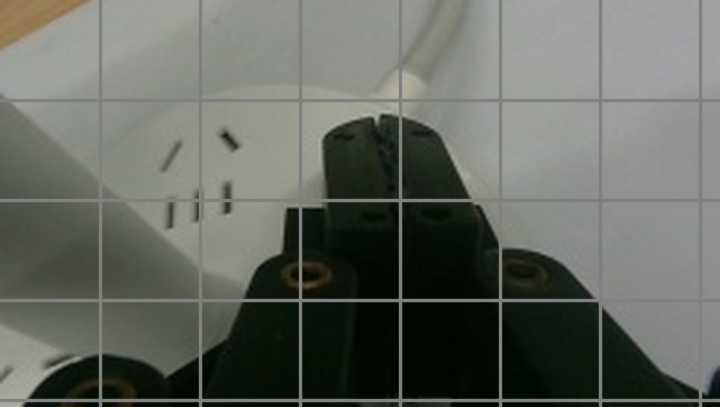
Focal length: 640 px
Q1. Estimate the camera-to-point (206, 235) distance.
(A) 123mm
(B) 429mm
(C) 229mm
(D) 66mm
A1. (A)

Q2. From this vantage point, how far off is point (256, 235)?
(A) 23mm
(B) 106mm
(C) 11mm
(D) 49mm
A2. (B)

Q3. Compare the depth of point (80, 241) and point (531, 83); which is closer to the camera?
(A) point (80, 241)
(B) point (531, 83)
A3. (A)

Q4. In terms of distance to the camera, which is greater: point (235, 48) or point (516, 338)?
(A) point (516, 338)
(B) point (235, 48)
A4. (B)

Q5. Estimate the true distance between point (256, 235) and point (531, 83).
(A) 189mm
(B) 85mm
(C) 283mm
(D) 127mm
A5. (B)

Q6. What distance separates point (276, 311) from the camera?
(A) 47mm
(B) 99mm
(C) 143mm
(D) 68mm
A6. (D)

